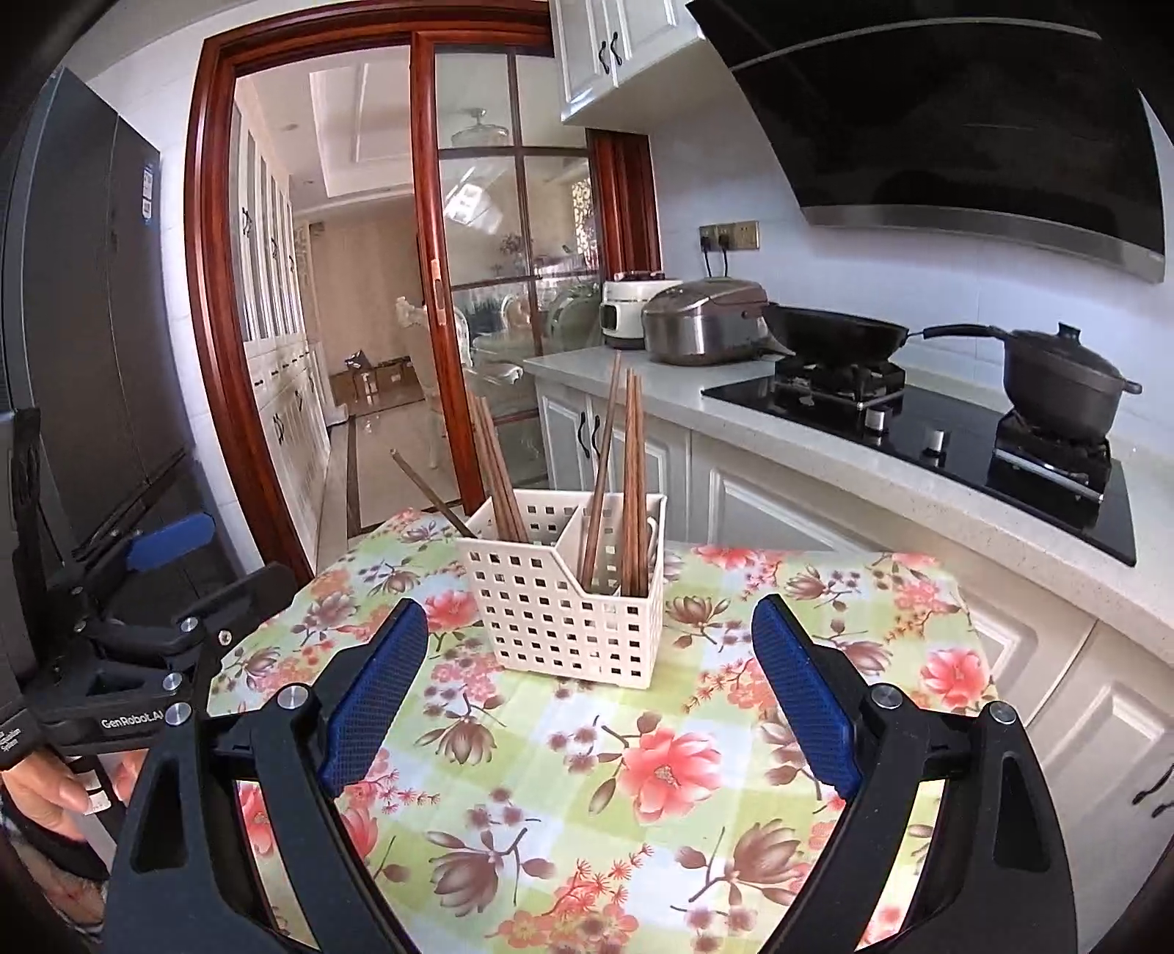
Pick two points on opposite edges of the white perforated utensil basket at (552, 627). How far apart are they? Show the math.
Real size ~ 16.0 cm
Edges: (556, 676), (562, 491)
Size in the image = sqrt((562 - 556)**2 + (676 - 491)**2) = 185 px
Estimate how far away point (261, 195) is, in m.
1.520
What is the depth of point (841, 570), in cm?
45.7
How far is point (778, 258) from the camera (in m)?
1.097
